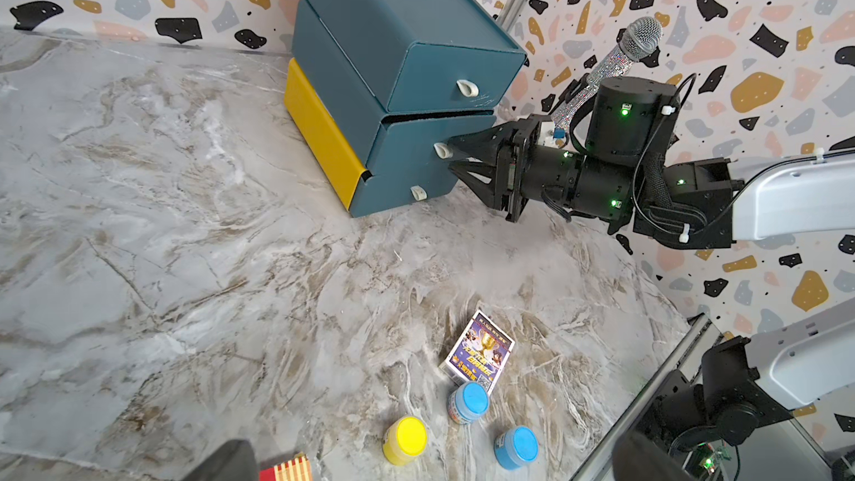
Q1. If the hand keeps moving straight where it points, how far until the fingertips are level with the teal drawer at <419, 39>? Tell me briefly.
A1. Close to 30.8 cm.

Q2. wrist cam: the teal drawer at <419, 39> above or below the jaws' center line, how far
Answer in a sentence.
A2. Move 8.8 cm up.

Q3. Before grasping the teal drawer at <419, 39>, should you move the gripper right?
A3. No

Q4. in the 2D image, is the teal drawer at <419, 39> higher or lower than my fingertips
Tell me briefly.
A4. In the 2D image, the teal drawer at <419, 39> appears higher than the fingertips.

